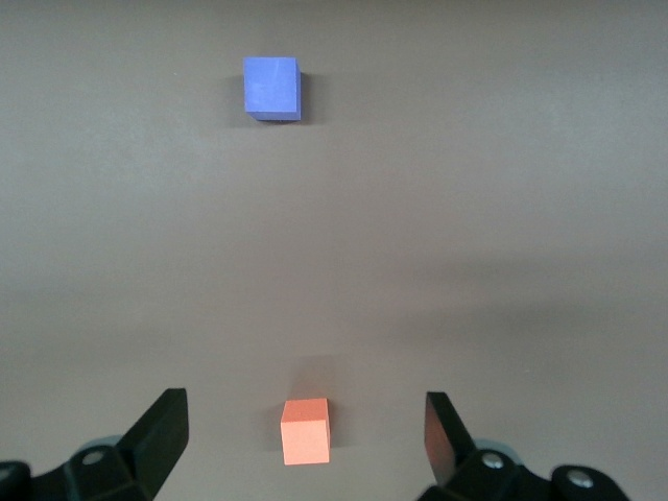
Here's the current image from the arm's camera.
Do you know how wide the orange block seen at (307, 431) is, in cm?
~6.5 centimeters.
Before I pick it up, is the purple block seen at (271, 87) wider than 2.9 centimeters? True or false?
True.
depth of the orange block seen at (307, 431)
In cm, please.
~53.5 centimeters.
Where along the depth axis is the purple block seen at (271, 87), counting from the camera, in cm?
~45.9 centimeters.
How far apart are the purple block seen at (271, 87) and the orange block seen at (307, 431) in real space, point to point, in cm?
~43.5 centimeters.
